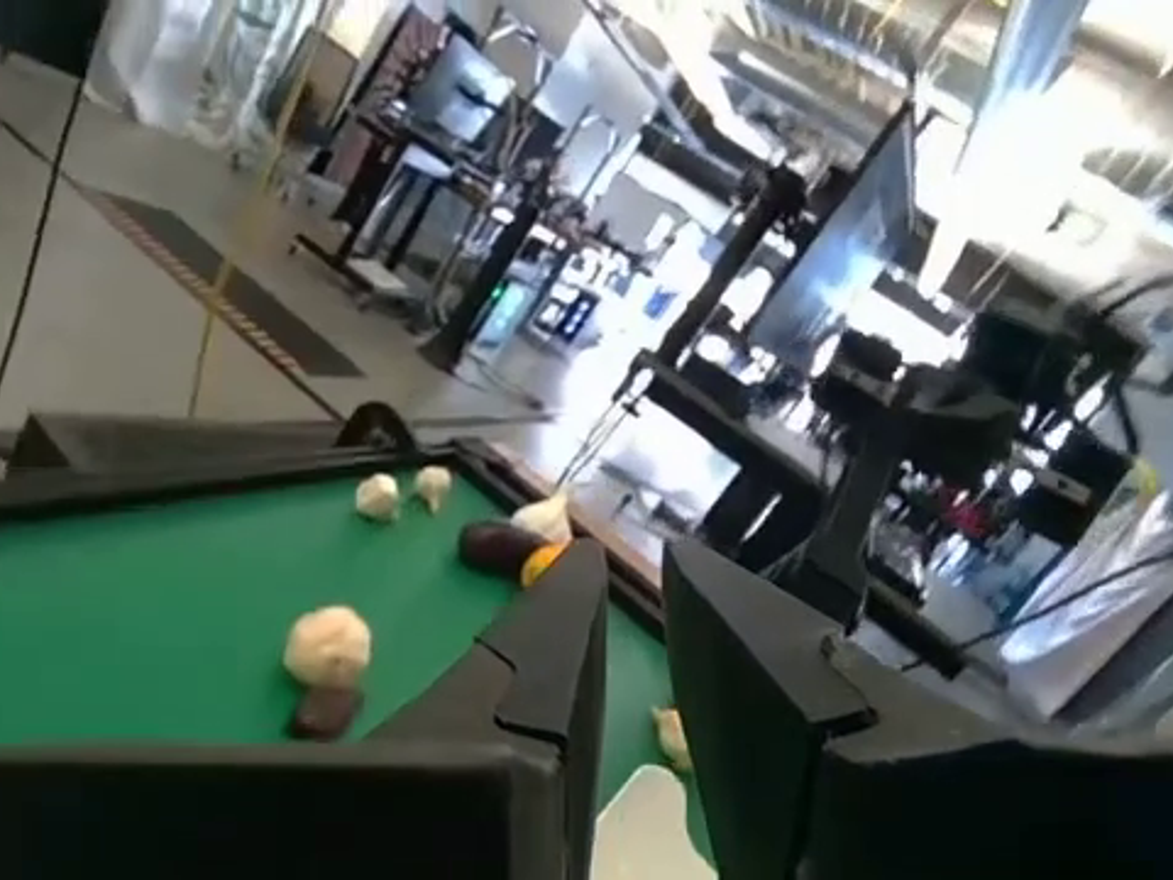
(1) I'm trying to figure out if the whitish garlic-like bulb located at column 331, row 634 or the garlic bulb located at column 433, row 480 is closer to the camera. Which?
A: the whitish garlic-like bulb
B: the garlic bulb
Solution: A
